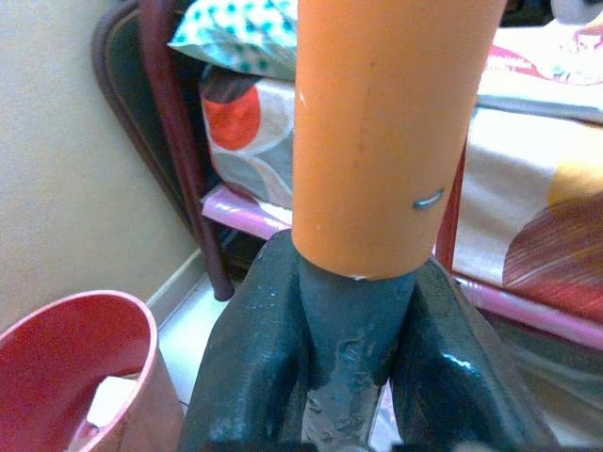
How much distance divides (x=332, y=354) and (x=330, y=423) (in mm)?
25

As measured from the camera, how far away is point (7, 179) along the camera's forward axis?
1.806 feet

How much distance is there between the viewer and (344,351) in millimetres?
68

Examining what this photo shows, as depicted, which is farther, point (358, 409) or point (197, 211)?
point (197, 211)

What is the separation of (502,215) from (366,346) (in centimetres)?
50.2

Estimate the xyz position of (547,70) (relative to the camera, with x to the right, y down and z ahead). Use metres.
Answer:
(0.355, -0.228, 0.555)

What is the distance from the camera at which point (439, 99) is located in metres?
0.05

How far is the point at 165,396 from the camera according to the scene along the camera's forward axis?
2.045 feet

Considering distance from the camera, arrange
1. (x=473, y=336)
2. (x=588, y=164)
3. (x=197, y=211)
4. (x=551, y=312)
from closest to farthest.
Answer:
(x=473, y=336)
(x=588, y=164)
(x=551, y=312)
(x=197, y=211)

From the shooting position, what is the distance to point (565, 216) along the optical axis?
466 millimetres

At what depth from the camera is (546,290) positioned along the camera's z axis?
0.53 metres

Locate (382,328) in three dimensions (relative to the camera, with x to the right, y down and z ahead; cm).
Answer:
(1.3, 1.7, 6.5)

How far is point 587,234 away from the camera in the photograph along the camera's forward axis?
0.47 m

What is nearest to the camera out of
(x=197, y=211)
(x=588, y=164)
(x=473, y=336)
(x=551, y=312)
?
(x=473, y=336)

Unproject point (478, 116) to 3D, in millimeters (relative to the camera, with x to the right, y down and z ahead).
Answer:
(226, -143, 495)

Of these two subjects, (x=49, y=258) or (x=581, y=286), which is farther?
(x=49, y=258)

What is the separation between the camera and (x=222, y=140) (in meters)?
0.65

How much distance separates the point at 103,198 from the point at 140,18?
1.050ft

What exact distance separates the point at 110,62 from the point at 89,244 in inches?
12.72

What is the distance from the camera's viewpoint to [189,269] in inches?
37.50

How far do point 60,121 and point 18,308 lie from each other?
31.0 centimetres

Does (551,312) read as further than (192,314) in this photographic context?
No

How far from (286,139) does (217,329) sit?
1.805ft
